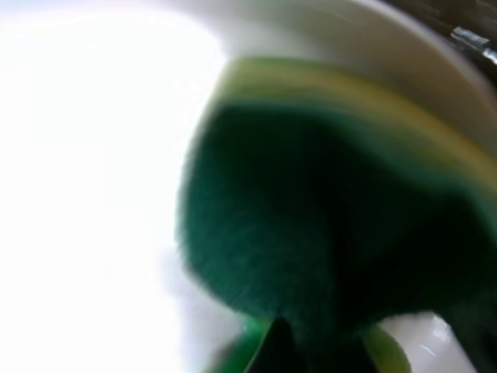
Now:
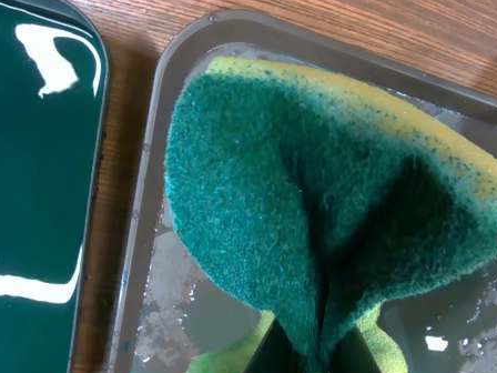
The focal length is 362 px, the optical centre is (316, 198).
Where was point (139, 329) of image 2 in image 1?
out of view
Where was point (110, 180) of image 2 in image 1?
out of view
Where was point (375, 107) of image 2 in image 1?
moved
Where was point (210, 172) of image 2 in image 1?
moved
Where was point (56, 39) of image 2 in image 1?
out of view
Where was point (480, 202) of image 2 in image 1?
moved
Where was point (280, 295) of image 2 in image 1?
moved
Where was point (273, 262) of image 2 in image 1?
moved
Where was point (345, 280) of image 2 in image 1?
moved
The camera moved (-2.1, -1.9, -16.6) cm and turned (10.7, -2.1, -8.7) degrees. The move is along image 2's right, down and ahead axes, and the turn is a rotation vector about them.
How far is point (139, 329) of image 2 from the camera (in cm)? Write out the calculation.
In image 1: out of view, so can't triangulate
Depth ≈ 24.0 cm
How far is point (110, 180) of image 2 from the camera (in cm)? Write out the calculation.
In image 1: out of view, so can't triangulate
Depth ≈ 20.8 cm
